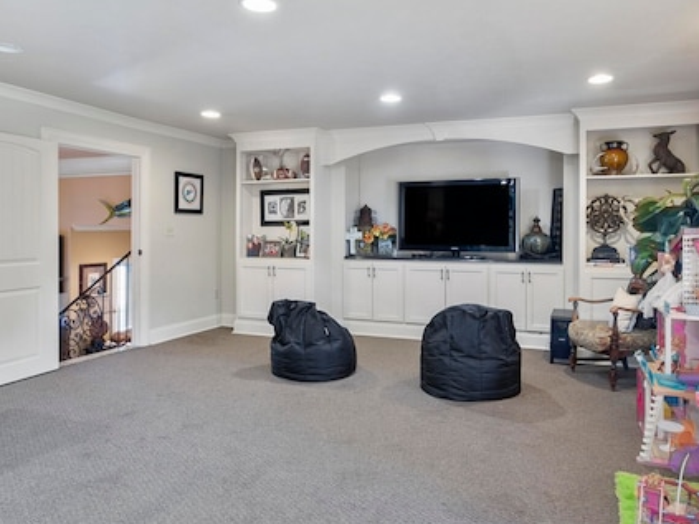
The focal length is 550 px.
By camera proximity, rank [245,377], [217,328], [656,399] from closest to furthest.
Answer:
[656,399] → [245,377] → [217,328]

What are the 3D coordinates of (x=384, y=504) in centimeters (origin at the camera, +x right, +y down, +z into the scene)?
(16, 106, 245)

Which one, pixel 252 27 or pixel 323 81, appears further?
pixel 323 81

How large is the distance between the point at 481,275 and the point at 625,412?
2191 mm

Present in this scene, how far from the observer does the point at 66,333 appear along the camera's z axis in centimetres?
673

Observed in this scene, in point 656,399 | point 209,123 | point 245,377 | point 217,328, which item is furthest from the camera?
point 217,328

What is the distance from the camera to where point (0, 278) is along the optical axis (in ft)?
14.2

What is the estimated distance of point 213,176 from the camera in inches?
260

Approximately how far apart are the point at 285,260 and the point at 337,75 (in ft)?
8.88

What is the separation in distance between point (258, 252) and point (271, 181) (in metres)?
0.84

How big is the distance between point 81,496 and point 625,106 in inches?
185

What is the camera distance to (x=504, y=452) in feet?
9.69

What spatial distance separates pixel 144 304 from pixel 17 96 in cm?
224

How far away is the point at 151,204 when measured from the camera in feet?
18.7

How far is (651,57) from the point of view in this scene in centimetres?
321

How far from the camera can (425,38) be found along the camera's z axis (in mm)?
2985

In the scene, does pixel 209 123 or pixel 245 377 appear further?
pixel 209 123

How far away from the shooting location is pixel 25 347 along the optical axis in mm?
4546

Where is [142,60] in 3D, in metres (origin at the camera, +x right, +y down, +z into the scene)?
(-1.29, -1.27, 3.46)

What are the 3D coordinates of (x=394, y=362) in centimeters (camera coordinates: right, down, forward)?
(40, 88, 488)

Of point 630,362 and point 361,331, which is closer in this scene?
point 630,362

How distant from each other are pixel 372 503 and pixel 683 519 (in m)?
1.25

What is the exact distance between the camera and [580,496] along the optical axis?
247 centimetres
